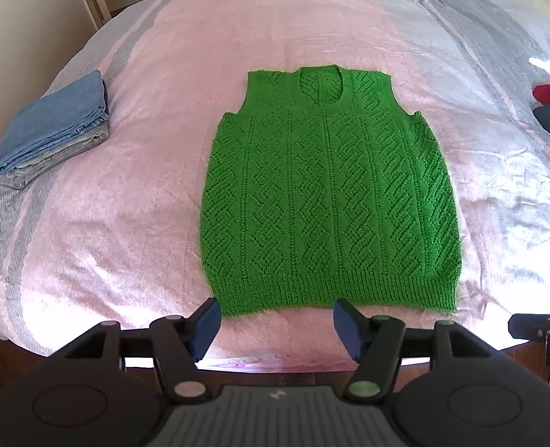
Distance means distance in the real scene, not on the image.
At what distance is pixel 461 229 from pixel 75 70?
1.150 metres

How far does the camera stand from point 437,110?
0.564 m

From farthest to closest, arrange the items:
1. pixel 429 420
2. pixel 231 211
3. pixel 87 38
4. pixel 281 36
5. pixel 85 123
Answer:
pixel 87 38
pixel 281 36
pixel 85 123
pixel 231 211
pixel 429 420

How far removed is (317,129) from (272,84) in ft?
0.591

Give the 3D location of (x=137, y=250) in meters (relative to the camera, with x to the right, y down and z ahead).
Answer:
(-0.212, 0.041, 0.420)

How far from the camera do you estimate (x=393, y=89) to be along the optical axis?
59.9 centimetres

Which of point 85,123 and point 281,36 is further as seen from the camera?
point 281,36

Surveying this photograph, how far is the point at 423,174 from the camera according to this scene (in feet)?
1.445

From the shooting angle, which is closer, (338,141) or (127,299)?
(127,299)

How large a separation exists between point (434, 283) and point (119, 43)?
1125 mm

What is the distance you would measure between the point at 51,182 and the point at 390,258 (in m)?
0.677

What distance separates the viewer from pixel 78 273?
40.3 centimetres

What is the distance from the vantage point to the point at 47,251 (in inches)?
16.62

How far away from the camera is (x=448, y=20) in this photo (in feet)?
2.572

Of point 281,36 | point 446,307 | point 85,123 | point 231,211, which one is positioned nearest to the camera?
point 446,307

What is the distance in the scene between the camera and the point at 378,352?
74 mm

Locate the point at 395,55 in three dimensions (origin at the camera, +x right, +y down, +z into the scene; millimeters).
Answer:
(327, -462, 668)

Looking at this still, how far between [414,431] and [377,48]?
2.839 feet

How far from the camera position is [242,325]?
362 millimetres

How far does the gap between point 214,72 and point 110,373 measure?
0.741 m

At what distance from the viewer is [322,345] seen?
0.352 meters

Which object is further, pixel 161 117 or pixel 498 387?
pixel 161 117

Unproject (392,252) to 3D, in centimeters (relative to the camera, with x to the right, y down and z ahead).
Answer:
(16.5, 4.1, 39.1)
